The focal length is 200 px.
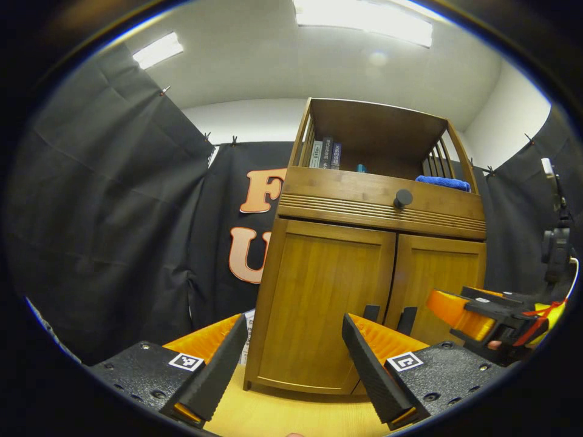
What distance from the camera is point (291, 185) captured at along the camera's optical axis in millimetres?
461

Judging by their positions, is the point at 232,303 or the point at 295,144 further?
the point at 232,303

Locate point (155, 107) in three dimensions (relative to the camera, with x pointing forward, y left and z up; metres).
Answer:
(0.617, 0.665, 0.614)

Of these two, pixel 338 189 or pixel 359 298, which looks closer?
pixel 359 298

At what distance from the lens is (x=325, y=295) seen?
0.367 metres

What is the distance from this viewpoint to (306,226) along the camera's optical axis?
41.7 centimetres

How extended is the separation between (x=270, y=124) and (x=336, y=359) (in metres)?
2.287

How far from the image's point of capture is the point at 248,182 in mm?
1069

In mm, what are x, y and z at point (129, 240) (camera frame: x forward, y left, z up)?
(631, 713, -102)

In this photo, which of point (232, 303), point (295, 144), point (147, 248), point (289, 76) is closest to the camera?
point (295, 144)

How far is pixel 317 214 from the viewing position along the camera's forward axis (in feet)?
1.373

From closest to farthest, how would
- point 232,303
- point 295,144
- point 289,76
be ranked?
point 295,144 < point 232,303 < point 289,76

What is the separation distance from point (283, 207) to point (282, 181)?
600 millimetres

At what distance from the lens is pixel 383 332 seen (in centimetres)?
9.9

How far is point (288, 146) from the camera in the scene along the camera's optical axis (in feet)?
3.650

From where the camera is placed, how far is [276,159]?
1.087m

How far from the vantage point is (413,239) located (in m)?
0.366

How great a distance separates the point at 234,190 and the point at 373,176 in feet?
2.782

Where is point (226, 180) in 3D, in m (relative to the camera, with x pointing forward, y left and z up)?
(1.136, 0.404, 0.267)

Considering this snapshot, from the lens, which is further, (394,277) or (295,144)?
(295,144)

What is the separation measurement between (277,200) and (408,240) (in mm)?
703

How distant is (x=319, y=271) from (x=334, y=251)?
5.5cm

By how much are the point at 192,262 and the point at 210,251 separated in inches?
5.16
